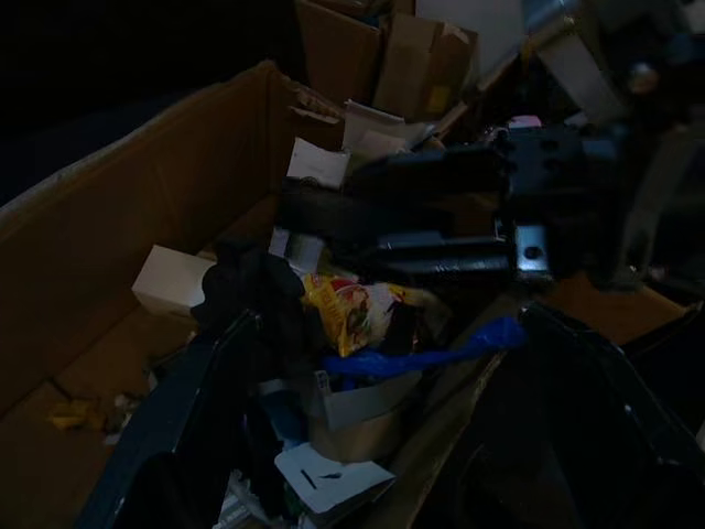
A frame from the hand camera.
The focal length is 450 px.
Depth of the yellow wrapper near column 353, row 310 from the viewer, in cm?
It's roughly 36.8 cm from the lens.
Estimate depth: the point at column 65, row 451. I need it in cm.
Maybe 35.8 cm.
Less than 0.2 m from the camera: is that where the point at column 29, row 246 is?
No
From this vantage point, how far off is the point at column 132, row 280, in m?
Maybe 0.404 m.
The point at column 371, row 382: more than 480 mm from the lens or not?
No
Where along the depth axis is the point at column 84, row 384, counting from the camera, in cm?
The camera is 39.0 cm from the point at column 84, row 384.
